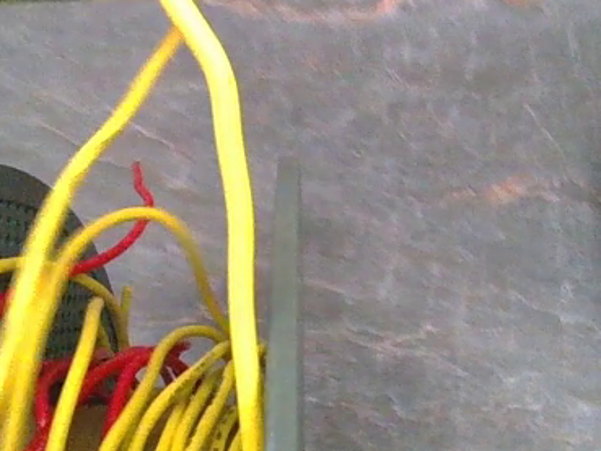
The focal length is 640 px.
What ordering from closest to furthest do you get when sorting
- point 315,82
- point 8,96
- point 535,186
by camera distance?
point 535,186 < point 315,82 < point 8,96

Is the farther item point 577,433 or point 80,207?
point 80,207

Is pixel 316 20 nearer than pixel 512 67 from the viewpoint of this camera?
No

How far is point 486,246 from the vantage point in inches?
11.58

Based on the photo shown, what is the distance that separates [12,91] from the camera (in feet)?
1.15

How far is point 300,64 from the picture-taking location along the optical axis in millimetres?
329

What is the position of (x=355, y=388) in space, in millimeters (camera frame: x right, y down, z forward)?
(25, 74, 286)

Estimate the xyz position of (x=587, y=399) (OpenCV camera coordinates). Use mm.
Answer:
(124, 75, 272)

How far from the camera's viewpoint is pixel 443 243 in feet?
0.97

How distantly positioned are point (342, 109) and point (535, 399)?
6.39 inches

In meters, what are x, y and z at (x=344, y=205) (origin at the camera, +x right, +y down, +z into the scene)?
(0.021, -0.009, 0.308)

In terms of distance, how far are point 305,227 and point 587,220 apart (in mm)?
128

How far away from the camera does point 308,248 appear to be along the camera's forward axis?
12.00 inches

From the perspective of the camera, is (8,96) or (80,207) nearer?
(80,207)

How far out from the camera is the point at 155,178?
32.5cm

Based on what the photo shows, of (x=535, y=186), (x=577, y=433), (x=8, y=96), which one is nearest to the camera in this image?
(x=577, y=433)

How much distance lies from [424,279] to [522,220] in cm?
5.2

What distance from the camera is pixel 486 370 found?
0.28 m

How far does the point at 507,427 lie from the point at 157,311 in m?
0.17

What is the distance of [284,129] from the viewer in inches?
12.67

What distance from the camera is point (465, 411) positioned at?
27.7 centimetres

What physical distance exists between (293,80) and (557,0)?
0.438 ft

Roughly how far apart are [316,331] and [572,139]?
0.15 m
